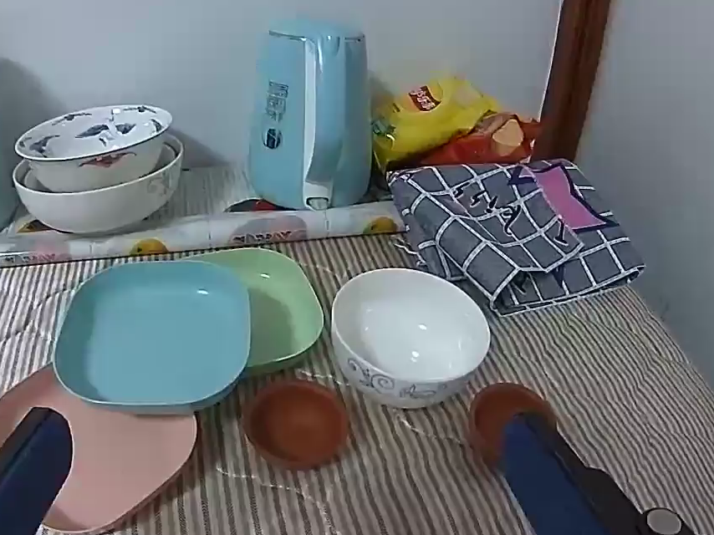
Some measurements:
**Hey, how wide's the blue kettle at pixel (x=312, y=113)? Reply in plain English.**
Probably around 0.127 m.

**Which of the two, the pink plate or the white bowl at pixel (x=410, y=335), is further from the camera? Reply in plain English.**
The white bowl lies farther out.

**I need the actual distance from the blue kettle at pixel (x=312, y=113) to the pink plate at pixel (x=126, y=456), not the on-screen one. Reply in plain English.**
Just about 0.365 m.

**How far off is the blue kettle at pixel (x=312, y=113) from whoever took this picture? Reply in plain English.**
I'd estimate 0.507 m.

